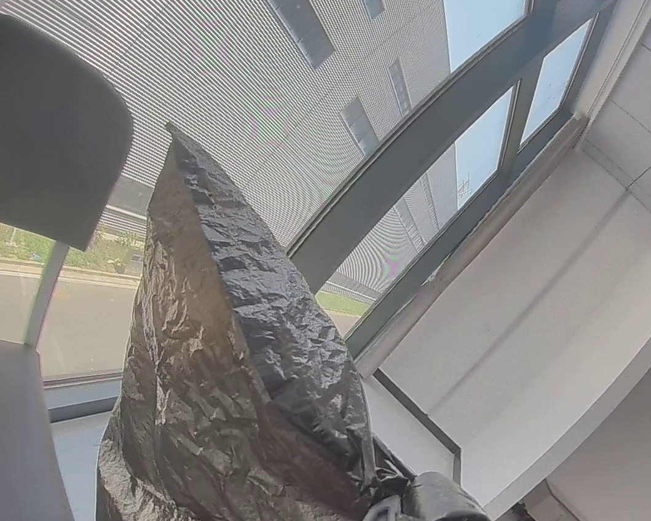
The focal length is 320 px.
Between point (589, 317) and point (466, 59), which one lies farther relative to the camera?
point (589, 317)

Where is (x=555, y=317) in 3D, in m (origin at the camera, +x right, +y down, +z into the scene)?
(1.813, 0.379, 2.080)

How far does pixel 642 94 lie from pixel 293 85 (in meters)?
2.351

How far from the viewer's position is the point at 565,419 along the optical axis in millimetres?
1183

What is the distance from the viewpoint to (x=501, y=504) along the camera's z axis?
1121mm

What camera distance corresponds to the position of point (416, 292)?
7.724 ft

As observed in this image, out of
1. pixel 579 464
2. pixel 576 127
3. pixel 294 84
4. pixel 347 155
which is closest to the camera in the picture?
pixel 294 84

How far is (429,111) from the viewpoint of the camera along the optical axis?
1092 mm

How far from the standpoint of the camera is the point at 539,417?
1463 millimetres

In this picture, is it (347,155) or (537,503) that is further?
(537,503)

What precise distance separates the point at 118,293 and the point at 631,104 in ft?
9.830

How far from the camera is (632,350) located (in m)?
1.066

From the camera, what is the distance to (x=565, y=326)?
202.3cm

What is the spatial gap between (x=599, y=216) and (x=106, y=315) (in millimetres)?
3175

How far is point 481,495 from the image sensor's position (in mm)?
1263

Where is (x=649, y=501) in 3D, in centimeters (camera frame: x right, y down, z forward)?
(247.2, 174.9, 114.1)

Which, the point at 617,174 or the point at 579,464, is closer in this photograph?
the point at 579,464

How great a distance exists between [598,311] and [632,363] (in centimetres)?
109.3

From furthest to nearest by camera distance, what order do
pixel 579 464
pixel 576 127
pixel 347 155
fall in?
pixel 576 127 > pixel 579 464 > pixel 347 155

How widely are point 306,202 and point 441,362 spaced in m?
1.949

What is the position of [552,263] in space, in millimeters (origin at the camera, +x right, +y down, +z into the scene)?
(1813, -55, 2188)

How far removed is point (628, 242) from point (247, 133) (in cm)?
288.3

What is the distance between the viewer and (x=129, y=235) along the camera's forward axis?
27.66 inches
